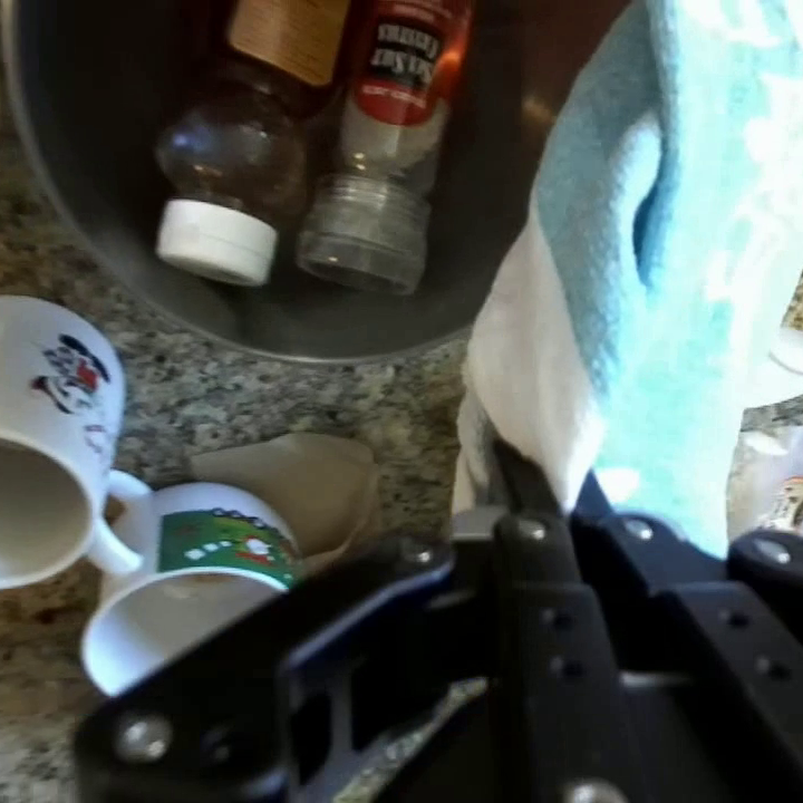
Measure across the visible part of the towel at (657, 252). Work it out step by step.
Actual size ≈ 5.5 cm
Edge pixels: (529, 213), (791, 294)
Size in pixels = √((791 - 529)² + (294 - 213)²) = 274 px
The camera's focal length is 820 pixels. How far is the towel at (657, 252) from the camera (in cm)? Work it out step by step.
Distance = focal length × actual size / size in pixels = 820 × 5.5 / 274 = 16.5 cm
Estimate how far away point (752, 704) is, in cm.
8.3
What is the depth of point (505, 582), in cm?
10.6
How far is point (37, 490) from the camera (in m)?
0.371
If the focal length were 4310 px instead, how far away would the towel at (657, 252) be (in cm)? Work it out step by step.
Distance = focal length × actual size / size in pixels = 4310 × 5.5 / 274 = 86.5 cm
